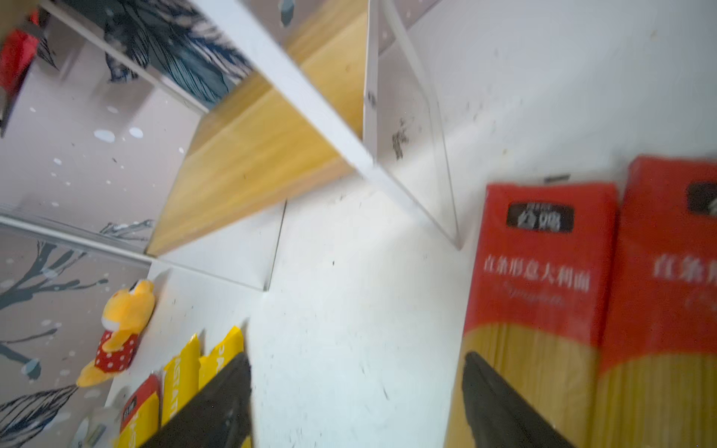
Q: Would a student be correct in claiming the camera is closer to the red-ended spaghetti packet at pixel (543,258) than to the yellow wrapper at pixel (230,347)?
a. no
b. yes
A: b.
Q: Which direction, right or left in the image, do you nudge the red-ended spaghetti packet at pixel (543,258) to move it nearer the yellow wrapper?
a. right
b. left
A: b.
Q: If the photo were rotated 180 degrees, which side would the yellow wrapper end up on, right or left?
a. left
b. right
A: b.
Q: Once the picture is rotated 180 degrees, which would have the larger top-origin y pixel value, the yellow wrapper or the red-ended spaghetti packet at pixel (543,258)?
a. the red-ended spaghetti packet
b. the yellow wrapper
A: a.
